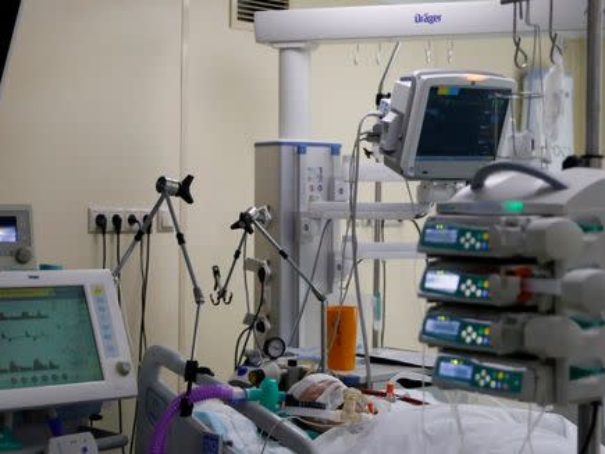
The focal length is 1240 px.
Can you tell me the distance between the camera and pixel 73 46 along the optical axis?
4521 mm

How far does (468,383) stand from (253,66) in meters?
3.38

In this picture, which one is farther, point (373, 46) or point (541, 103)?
point (373, 46)

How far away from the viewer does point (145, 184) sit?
4743 millimetres

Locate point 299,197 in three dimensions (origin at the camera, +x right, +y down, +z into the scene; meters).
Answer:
(-0.01, -0.11, 4.40)

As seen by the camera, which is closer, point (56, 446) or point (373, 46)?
point (56, 446)

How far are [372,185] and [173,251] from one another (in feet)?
3.42

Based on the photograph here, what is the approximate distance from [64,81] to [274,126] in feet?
3.49

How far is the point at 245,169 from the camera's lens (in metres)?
5.12

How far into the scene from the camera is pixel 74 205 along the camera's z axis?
4.51 metres

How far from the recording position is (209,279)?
502cm

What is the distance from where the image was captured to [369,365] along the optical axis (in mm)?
3897

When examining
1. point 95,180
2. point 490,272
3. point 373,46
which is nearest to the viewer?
point 490,272

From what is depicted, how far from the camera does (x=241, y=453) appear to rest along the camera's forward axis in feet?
10.2

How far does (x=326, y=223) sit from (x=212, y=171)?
0.78m

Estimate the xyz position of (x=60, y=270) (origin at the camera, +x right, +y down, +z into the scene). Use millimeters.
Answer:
(-631, 115, 3283)

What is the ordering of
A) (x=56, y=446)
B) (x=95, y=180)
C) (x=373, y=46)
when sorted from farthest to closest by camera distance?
(x=373, y=46), (x=95, y=180), (x=56, y=446)

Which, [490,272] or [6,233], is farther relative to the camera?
[6,233]

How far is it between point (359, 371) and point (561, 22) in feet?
4.36

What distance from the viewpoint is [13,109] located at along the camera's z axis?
4.33 meters

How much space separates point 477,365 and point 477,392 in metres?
0.04

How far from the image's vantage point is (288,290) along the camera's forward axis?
434 cm

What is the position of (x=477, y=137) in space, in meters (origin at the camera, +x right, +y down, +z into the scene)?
(0.53, -0.27, 3.72)
